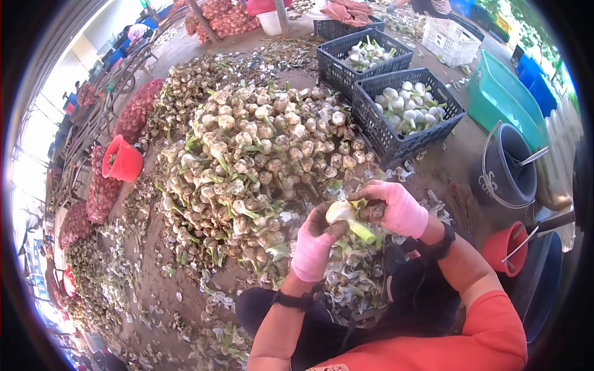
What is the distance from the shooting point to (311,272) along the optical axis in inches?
10.91

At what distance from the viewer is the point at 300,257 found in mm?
286

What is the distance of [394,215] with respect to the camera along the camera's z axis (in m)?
0.26

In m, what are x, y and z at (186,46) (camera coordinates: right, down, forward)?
(-1.237, -1.510, 1.420)

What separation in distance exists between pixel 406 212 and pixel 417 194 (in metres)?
0.57

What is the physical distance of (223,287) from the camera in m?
0.68

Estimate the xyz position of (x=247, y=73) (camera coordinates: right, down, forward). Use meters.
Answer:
(-0.318, -0.681, 1.011)

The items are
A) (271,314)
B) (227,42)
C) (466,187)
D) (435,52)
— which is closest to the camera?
(271,314)

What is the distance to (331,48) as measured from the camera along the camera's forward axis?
2.506 ft

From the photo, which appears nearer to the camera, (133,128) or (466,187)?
(466,187)

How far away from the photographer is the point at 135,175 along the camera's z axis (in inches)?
35.37

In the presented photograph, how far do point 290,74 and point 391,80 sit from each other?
1.916 ft

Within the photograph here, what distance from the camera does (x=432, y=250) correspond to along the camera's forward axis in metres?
0.25

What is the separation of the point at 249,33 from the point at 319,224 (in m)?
1.71

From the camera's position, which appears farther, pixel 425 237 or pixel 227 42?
pixel 227 42

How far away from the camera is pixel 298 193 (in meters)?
0.75

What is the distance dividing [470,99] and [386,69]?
701 mm

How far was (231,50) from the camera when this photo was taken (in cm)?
117.5

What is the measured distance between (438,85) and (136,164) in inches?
68.12

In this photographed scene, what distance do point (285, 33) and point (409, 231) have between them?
1.42 m

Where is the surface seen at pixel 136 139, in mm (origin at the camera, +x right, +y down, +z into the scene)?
(-1268, -337, 1047)

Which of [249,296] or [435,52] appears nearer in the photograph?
[249,296]

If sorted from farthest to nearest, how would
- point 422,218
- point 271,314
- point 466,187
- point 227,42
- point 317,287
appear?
point 227,42, point 466,187, point 317,287, point 271,314, point 422,218
